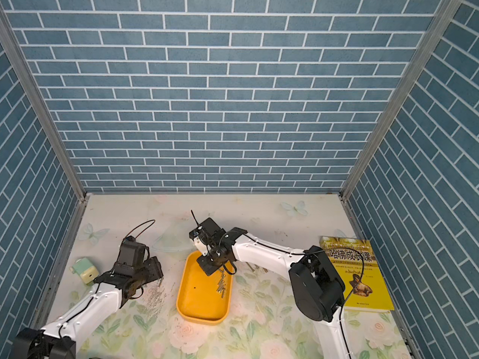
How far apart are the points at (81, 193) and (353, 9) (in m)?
1.17
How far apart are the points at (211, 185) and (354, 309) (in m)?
0.72
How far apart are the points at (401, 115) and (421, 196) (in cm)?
30.0
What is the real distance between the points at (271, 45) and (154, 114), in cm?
43.2
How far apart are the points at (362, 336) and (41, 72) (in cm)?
129.1
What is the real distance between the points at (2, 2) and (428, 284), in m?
1.42
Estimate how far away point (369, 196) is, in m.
1.12
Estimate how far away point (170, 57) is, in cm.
83.8
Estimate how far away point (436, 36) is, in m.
0.78
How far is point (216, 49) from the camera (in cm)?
82.2
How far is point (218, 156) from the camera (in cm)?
112.8
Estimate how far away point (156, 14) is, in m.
0.75
